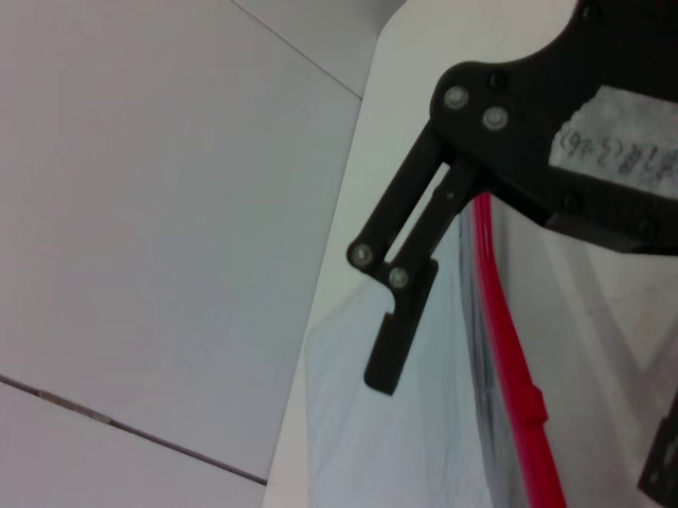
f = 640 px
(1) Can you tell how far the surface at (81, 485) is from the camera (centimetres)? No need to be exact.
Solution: 37 centimetres or so.
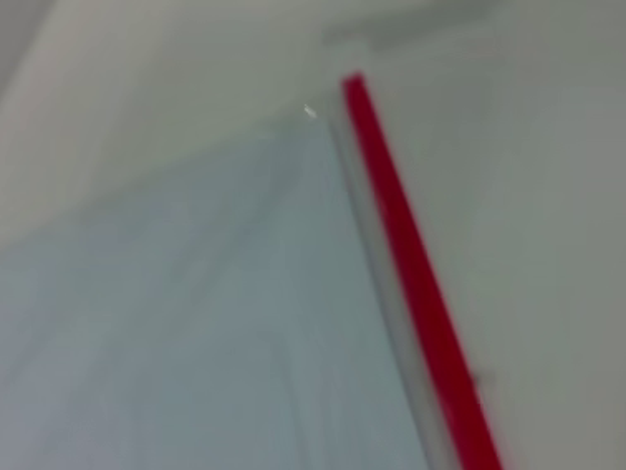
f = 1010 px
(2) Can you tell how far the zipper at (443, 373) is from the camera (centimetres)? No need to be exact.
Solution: 29 centimetres or so.
